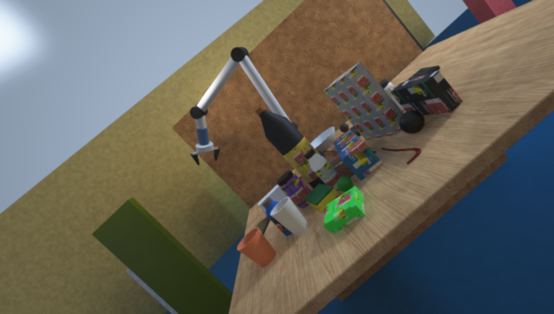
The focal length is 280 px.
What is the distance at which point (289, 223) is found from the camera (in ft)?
2.298

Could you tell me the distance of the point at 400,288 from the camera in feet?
4.454

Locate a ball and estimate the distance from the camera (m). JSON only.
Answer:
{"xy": [344, 184], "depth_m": 0.688}

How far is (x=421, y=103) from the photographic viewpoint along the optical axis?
702 millimetres

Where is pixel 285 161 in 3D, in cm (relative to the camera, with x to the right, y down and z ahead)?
(4.6, 2.2, 146.8)

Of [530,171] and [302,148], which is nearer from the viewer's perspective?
[302,148]

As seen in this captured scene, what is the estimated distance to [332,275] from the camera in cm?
48.3

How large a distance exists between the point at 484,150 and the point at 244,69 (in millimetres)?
826

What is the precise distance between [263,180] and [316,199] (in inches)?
30.08

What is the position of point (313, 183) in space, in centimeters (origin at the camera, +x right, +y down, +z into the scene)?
(11.0, 8.1, 85.2)

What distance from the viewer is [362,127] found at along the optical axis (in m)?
0.886

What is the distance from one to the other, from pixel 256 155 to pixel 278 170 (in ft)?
0.463

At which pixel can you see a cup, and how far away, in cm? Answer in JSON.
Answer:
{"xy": [257, 248], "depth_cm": 70.3}

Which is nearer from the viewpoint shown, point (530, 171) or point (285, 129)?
point (285, 129)

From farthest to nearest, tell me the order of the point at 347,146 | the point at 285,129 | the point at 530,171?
the point at 530,171 → the point at 285,129 → the point at 347,146

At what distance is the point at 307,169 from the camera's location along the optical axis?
83.4 centimetres

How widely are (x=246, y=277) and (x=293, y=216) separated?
221mm

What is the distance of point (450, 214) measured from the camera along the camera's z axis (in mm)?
1497

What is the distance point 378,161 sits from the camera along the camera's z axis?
679 mm

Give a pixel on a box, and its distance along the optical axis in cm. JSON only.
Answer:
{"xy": [427, 95], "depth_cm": 65.6}
